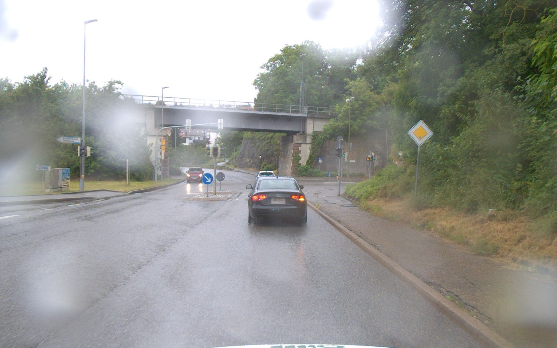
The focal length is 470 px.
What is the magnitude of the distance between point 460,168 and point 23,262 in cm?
1098

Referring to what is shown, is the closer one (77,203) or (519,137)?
(519,137)

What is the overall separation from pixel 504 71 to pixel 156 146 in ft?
130

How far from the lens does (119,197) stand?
89.5 ft

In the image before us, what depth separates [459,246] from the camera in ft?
34.0

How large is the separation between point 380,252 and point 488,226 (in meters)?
3.24

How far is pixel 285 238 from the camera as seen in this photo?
11.1m

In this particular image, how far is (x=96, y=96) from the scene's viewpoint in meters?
47.7

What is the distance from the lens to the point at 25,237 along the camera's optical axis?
10.7m

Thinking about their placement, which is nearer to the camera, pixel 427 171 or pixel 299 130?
pixel 427 171

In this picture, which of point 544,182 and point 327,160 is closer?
point 544,182

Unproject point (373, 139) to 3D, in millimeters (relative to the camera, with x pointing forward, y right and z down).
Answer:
(60516, 11638, -3969)

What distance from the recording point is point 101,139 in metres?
47.4

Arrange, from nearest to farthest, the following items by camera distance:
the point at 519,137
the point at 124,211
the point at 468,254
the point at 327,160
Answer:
the point at 468,254 < the point at 519,137 < the point at 124,211 < the point at 327,160

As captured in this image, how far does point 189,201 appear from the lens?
2414 cm

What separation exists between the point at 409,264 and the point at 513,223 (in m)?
3.71

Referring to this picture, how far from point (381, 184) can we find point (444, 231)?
12160 mm

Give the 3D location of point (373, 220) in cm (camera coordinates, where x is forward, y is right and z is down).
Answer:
(1508, 292, 151)

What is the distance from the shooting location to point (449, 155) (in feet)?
44.7

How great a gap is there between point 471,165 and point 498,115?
1.79 meters

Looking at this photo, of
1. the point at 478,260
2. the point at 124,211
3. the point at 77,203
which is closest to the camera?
the point at 478,260

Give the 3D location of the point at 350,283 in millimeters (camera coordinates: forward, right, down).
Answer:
(6828, 983, 1563)

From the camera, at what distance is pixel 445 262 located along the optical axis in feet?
26.0
